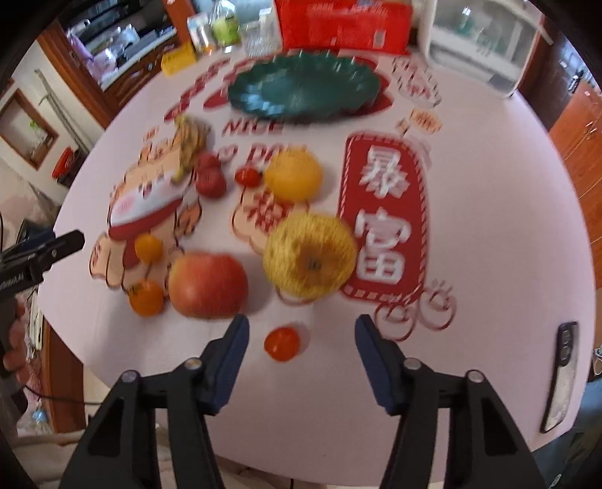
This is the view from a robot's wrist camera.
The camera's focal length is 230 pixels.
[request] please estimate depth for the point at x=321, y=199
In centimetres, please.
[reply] 23.2 centimetres.
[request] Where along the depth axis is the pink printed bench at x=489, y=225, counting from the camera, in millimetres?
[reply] 204 millimetres.
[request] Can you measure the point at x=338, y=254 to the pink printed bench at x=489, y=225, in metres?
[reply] 0.206 metres.
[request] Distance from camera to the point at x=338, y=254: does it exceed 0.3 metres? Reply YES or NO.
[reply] NO.
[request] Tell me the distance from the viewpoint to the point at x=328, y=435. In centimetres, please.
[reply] 16.2 centimetres.
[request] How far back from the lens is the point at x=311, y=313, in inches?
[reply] 7.8 inches.
